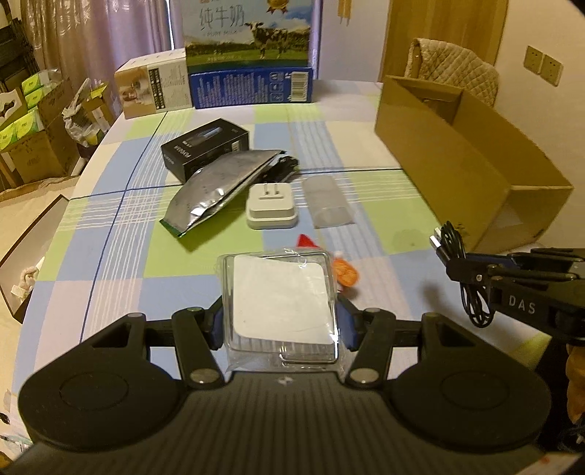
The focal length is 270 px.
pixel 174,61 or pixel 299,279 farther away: Pixel 174,61.
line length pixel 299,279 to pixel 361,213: 9.9 inches.
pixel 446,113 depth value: 19.4 inches.
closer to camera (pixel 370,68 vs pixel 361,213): Pixel 361,213.
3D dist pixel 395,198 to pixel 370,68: 26.3 inches.
